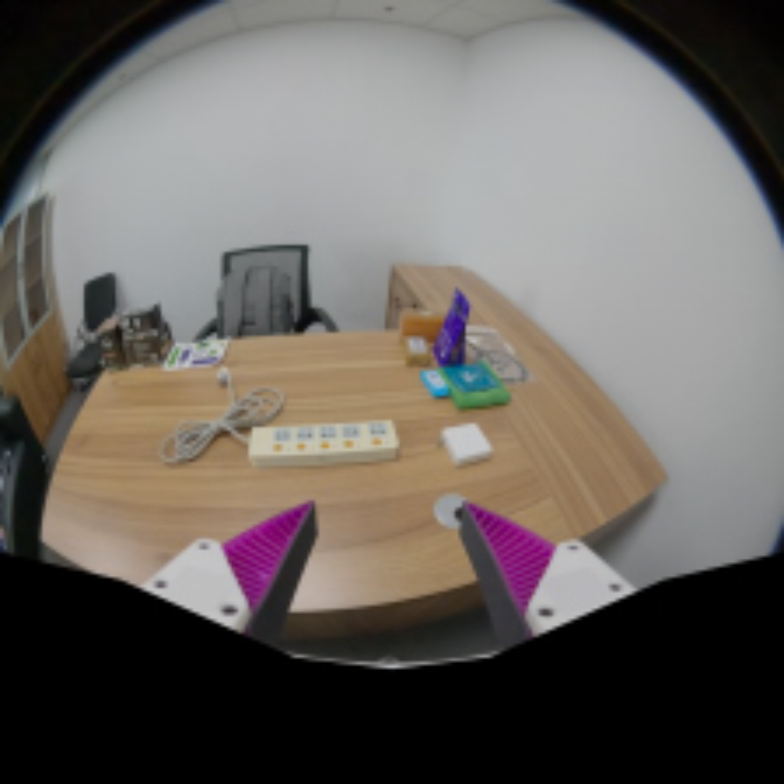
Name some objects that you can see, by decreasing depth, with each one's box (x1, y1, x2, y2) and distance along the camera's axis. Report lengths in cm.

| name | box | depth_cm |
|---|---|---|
| black office chair | [196, 245, 340, 340] | 122.4 |
| gray backpack | [217, 266, 294, 336] | 111.7 |
| purple snack bag | [434, 287, 469, 368] | 76.5 |
| blue small packet | [420, 371, 452, 399] | 71.8 |
| green box | [438, 360, 511, 410] | 69.8 |
| white square box | [441, 424, 494, 466] | 56.2 |
| white power strip | [248, 420, 399, 466] | 53.7 |

